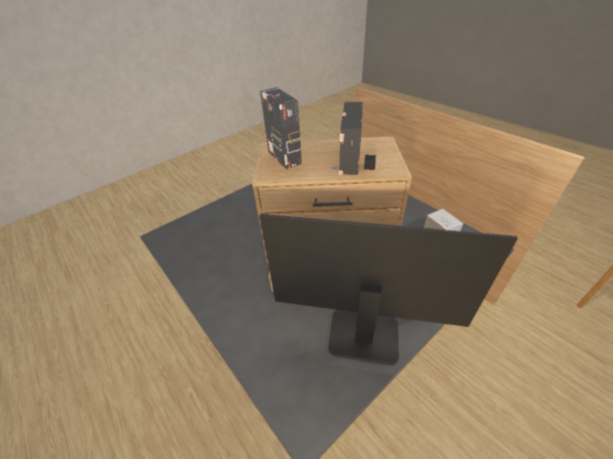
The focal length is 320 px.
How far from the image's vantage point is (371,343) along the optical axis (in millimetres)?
1020

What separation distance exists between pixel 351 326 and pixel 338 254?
1.238 feet

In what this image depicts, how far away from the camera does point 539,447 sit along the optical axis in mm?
1370

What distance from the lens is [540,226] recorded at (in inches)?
58.12

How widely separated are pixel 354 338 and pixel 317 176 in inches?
21.12

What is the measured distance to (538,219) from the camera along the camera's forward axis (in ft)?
4.819

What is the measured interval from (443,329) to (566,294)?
829 mm

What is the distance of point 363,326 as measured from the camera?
962mm

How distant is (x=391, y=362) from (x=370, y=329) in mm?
125

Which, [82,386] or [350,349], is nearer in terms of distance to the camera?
[350,349]

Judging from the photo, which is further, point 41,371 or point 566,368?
point 41,371

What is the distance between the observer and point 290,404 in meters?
0.911

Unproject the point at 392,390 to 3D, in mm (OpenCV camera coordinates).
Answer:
(420, 791, 1566)

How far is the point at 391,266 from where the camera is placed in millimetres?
803

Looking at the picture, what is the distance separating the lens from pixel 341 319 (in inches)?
43.05

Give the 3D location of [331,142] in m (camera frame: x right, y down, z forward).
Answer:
(0.092, -0.318, 1.159)

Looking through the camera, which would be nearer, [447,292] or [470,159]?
[447,292]

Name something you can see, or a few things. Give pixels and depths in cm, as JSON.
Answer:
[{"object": "monitor", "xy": [374, 267], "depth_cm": 81.7}, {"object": "box", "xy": [282, 126], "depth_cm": 93.6}]
